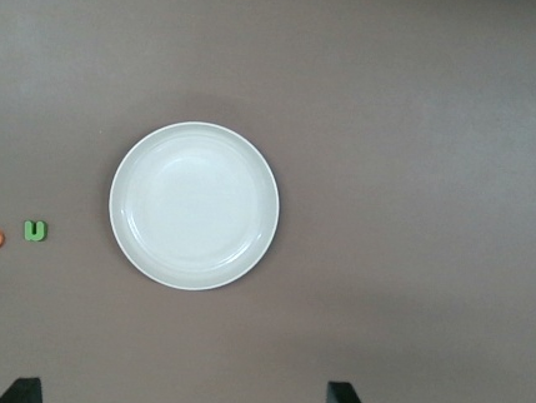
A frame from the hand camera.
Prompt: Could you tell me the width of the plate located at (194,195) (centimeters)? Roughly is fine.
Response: ~20cm

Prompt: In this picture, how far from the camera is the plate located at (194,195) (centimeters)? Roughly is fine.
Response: ~58cm

